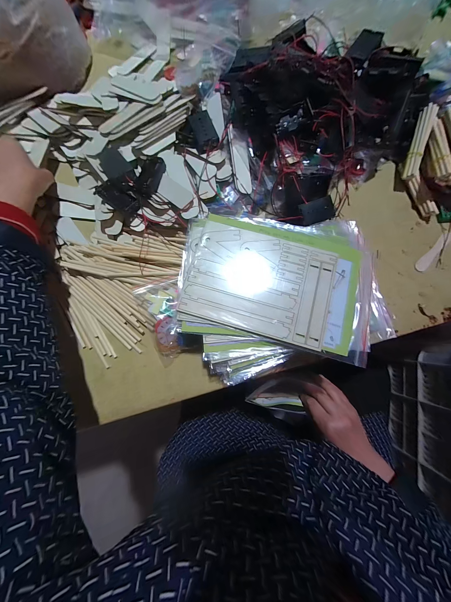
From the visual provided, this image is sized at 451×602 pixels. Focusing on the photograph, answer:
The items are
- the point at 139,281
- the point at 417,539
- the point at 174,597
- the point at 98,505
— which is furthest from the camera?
the point at 98,505

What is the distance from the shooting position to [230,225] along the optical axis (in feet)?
0.947

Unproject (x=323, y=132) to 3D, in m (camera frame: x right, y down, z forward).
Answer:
(0.146, -0.252, 0.318)

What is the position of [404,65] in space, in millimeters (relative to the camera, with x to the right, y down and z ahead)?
(254, -335, 302)

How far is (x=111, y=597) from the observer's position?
11.6 cm

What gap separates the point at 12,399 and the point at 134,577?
0.529ft

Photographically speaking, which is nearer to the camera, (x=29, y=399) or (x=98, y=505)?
(x=29, y=399)

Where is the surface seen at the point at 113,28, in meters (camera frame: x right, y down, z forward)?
(-0.227, -0.551, 0.431)

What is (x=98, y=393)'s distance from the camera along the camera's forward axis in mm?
303

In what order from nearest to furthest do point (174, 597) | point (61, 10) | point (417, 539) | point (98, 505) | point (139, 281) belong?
point (174, 597) < point (417, 539) < point (139, 281) < point (61, 10) < point (98, 505)

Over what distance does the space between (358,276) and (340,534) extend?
26.1 cm

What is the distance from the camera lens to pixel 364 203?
37.0cm

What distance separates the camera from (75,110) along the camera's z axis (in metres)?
0.383

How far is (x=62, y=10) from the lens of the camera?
370 mm

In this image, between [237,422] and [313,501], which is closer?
[313,501]

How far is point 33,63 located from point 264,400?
2.381ft

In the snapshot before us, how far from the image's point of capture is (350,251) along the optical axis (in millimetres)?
281

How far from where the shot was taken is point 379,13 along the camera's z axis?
379mm

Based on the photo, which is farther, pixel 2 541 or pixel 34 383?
pixel 34 383

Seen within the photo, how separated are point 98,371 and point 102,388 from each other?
0.024m

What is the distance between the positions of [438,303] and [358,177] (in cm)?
24.3

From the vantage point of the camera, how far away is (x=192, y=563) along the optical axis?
0.430 ft

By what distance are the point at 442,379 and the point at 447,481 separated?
7.50 inches
